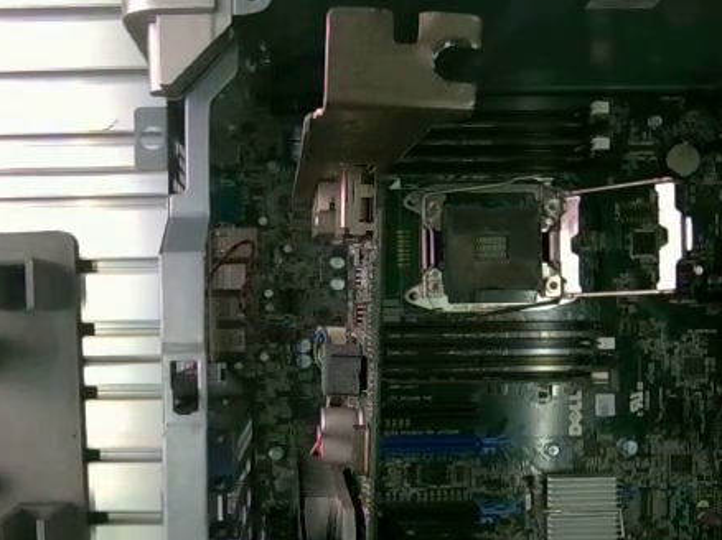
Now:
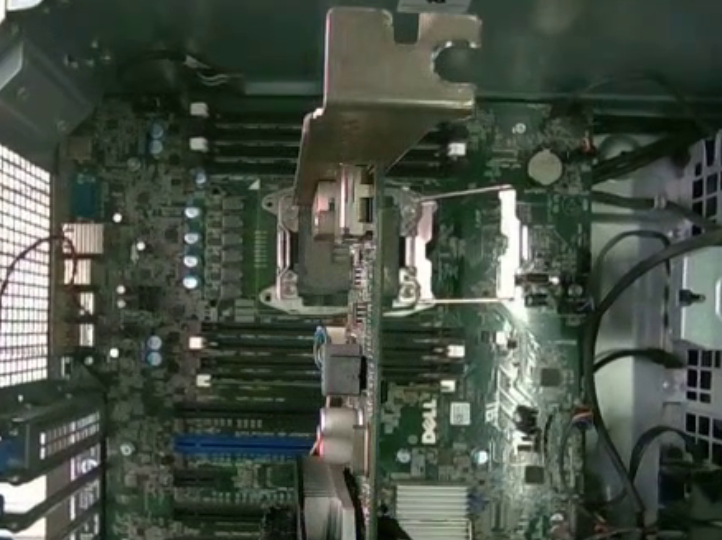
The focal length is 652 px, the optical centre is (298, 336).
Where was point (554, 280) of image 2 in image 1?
[698, 270]
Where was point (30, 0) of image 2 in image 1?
[256, 5]
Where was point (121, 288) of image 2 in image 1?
[269, 292]
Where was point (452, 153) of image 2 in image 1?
[595, 148]
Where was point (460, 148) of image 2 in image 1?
[605, 143]
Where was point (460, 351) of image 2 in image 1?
[611, 343]
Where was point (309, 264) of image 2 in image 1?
[452, 261]
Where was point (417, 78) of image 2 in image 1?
moved
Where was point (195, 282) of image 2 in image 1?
[342, 283]
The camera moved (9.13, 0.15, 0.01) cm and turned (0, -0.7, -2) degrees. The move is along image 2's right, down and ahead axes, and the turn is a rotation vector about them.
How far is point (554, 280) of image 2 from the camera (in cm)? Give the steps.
Same point in image 1: (698, 270)
Lens distortion: small
Corrected for the turn = (698, 270) rotated by (0, 0.7, 2) degrees = (711, 284)
Parallax in x = 711 - 554 = 157 px
Pixels from centre = 711 - 298 = 413 px
Depth = (focal length · move right - pixels from centre · move ahead) / parallax = (652 · 9.13 - 413 · 0.01) / 157 = (5952.76 - 4.13) / 157 = 5948.63 / 157 = 37.9 cm
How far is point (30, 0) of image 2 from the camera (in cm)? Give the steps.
Same point in image 1: (256, 5)
Lens distortion: small
Corrected for the turn = (256, 5) rotated by (0, 0.7, 2) degrees = (276, 4)
Parallax in x = 276 - 30 = 246 px
Pixels from centre = 276 - 298 = -22 px
Depth = (focal length · move right - pixels from centre · move ahead) / parallax = (652 · 9.13 - (-22) · 0.01) / 246 = (5952.76 - (-0.22)) / 246 = 5952.98 / 246 = 24.2 cm
